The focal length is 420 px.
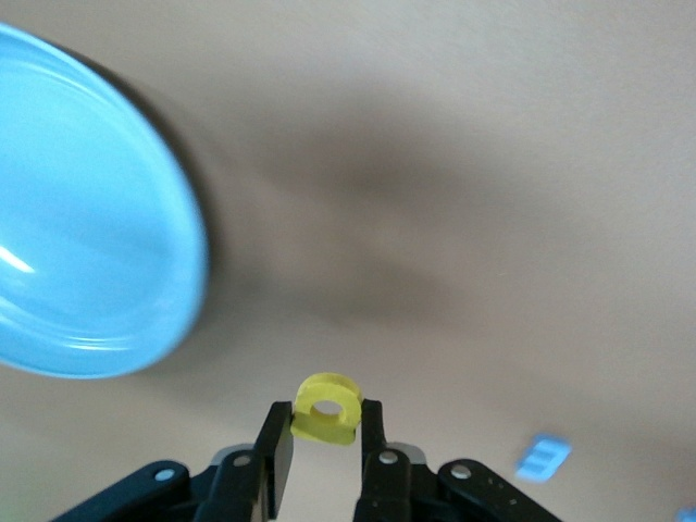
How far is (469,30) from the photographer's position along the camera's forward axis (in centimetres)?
18.9

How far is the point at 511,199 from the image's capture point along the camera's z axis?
22.1 cm

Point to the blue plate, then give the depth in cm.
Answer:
[77, 216], 24.2 cm

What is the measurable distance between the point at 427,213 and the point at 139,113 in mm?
160

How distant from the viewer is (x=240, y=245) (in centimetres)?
24.5

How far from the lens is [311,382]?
0.152 metres

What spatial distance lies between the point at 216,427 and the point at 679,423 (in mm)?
320

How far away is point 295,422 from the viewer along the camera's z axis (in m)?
0.153

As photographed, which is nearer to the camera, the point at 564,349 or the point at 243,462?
the point at 243,462

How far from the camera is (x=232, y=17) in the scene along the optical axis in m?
0.194

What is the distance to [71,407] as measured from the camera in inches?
12.54

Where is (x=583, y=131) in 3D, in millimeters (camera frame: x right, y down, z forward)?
(113, -65, 203)

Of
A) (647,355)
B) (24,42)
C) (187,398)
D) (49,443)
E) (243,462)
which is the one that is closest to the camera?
(243,462)

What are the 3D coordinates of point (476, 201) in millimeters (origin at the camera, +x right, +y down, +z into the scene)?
(66, -34, 223)

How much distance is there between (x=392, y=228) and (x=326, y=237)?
0.121 ft

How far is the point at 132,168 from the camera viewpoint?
0.737 feet

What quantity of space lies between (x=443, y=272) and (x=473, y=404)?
0.103 metres

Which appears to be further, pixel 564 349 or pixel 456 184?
pixel 564 349
